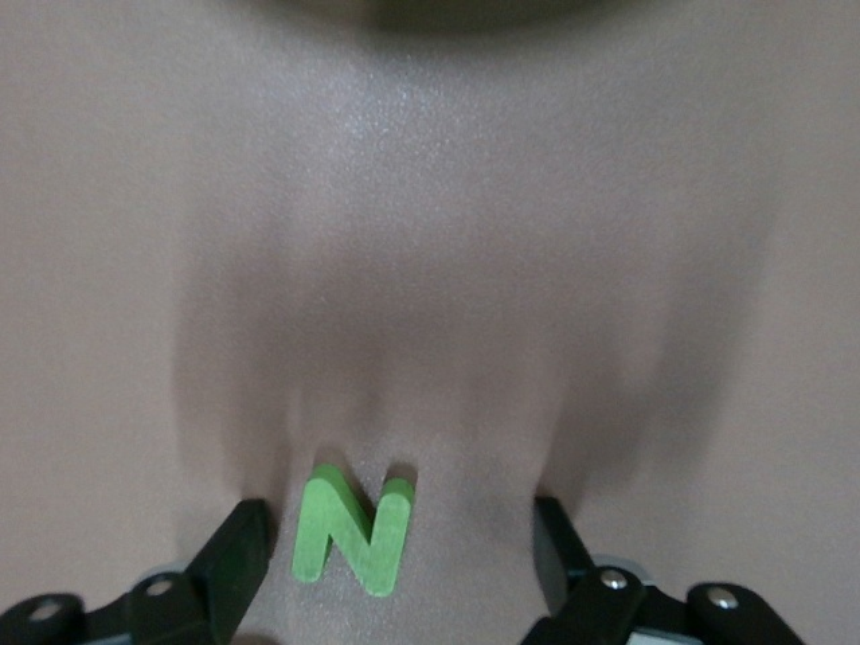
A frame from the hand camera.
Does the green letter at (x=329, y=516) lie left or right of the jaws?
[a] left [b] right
a
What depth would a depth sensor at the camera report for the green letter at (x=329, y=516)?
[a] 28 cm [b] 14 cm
b
